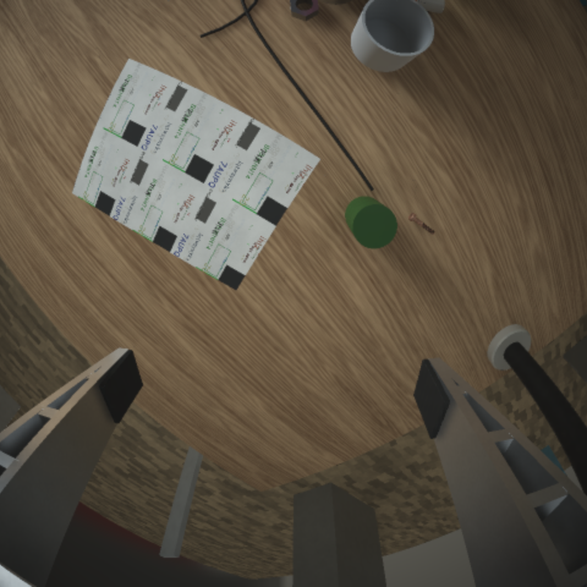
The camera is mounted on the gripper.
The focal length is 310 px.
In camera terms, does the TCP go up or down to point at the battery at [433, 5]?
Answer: In my own camera frame, to point at the battery at [433, 5] I have to go up.
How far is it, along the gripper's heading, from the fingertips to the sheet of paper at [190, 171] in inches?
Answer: The forward distance from the fingertips along the approach axis to the sheet of paper at [190, 171] is 12.2 inches.
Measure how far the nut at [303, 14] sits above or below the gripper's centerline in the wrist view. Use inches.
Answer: In tool coordinates, the vertical delta from the gripper's pointing axis to the nut at [303, 14] is 10.1 inches up.
